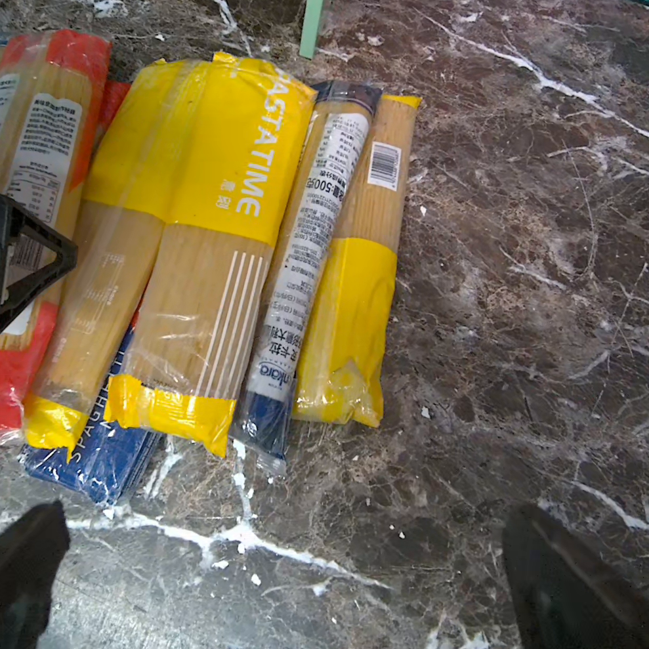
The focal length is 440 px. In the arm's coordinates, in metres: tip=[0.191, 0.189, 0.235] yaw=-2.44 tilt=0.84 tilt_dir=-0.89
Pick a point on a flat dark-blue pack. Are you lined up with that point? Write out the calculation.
Flat dark-blue pack: at (94, 461)
Going straight down, the gripper lands at: (269, 481)
Offset right in the image ≈ -0.107 m
Offset up in the image ≈ 0.012 m
Image right, in the arm's axes = (cos(yaw), sin(yaw)) = (cos(-2.44), sin(-2.44)) = (-0.764, -0.645)
Image up, in the arm's axes = (-sin(yaw), cos(yaw)) = (0.645, -0.764)
Move = offset right × image right + offset up × image up = -0.107 × (-0.764, -0.645) + 0.012 × (0.645, -0.764) = (0.089, 0.060) m
Goal = tip + move = (0.191, 0.189) + (0.089, 0.060) = (0.280, 0.249) m
Distance to move = √(0.089² + 0.060²) = 0.107 m
Lined up (within 0.02 m)? 0.107 ≥ 0.02, so no
